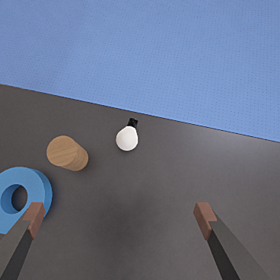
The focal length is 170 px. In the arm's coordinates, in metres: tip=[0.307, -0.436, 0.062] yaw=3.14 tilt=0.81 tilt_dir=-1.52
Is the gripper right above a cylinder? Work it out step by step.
Cylinder: at (67, 154)
Where the gripper would land if it went straight down: (123, 198)
Offset right in the image ≈ -0.054 m
Offset up in the image ≈ 0.045 m
Image right, in the arm's axes = (cos(yaw), sin(yaw)) = (cos(3.14), sin(3.14)) = (-1.000, 0.002)
Image up, in the arm's axes = (-sin(yaw), cos(yaw)) = (-0.002, -1.000)
Move = offset right · image right + offset up · image up = -0.054 · (-1.000, 0.002) + 0.045 · (-0.002, -1.000) = (0.054, -0.045) m
New position = tip + move = (0.307, -0.436) + (0.054, -0.045) = (0.361, -0.481) m
Length of the move = √(0.054² + (-0.045)²) = 0.070 m
Lined up (within 0.02 m)? 0.070 ≥ 0.02, so no
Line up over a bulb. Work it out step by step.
Bulb: at (128, 135)
Where the gripper would land if it went straight down: (123, 198)
Offset right in the image ≈ 0.007 m
Offset up in the image ≈ 0.070 m
Image right, in the arm's axes = (cos(yaw), sin(yaw)) = (cos(3.14), sin(3.14)) = (-1.000, 0.002)
Image up, in the arm's axes = (-sin(yaw), cos(yaw)) = (-0.002, -1.000)
Move = offset right · image right + offset up · image up = 0.007 · (-1.000, 0.002) + 0.070 · (-0.002, -1.000) = (-0.007, -0.070) m
New position = tip + move = (0.307, -0.436) + (-0.007, -0.070) = (0.300, -0.506) m
Length of the move = √((-0.007)² + (-0.070)²) = 0.070 m
Already lined up (within 0.02 m)? 0.070 ≥ 0.02, so no
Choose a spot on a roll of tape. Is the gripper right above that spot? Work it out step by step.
Roll of tape: at (4, 192)
Where the gripper would land if it went straight down: (123, 198)
Offset right in the image ≈ -0.138 m
Offset up in the image ≈ 0.008 m
Image right, in the arm's axes = (cos(yaw), sin(yaw)) = (cos(3.14), sin(3.14)) = (-1.000, 0.002)
Image up, in the arm's axes = (-sin(yaw), cos(yaw)) = (-0.002, -1.000)
Move = offset right · image right + offset up · image up = -0.138 · (-1.000, 0.002) + 0.008 · (-0.002, -1.000) = (0.138, -0.008) m
New position = tip + move = (0.307, -0.436) + (0.138, -0.008) = (0.445, -0.444) m
Length of the move = √(0.138² + (-0.008)²) = 0.138 m
Lined up (within 0.02 m)? 0.138 ≥ 0.02, so no
